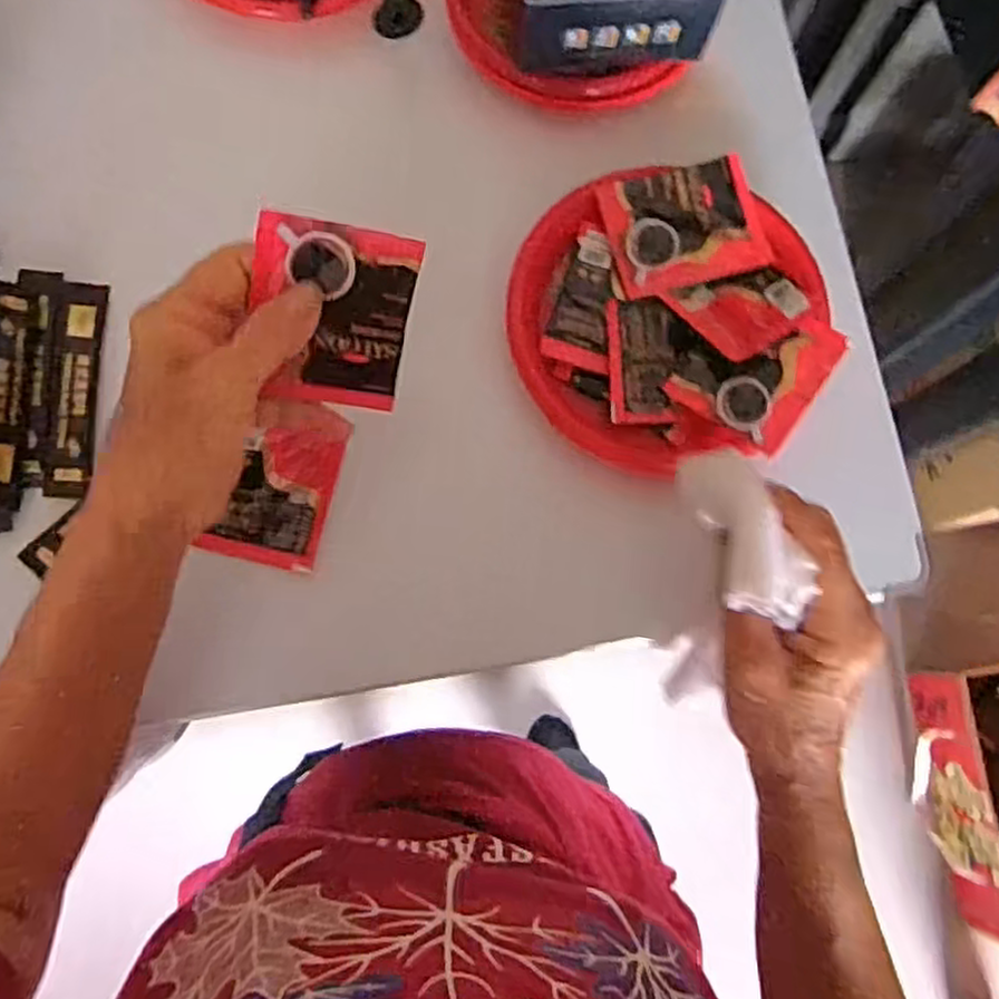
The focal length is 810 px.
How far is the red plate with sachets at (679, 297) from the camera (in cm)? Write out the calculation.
Edges: (506, 338), (846, 338)
True size ≈ 17.7 cm
Size in the image = 846 − 506 = 340 px
Distance = focal length × true size ÷ size in the image = 810 × 17.7 ÷ 340 = 42.2 cm
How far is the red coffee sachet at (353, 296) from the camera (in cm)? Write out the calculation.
Edges: (346, 224), (311, 399)
True size ≈ 7.5 cm
Size in the image = √((346 − 311)² + (399 − 224)²) = 178 px
Distance = focal length × true size ÷ size in the image = 810 × 7.5 ÷ 178 = 34.1 cm
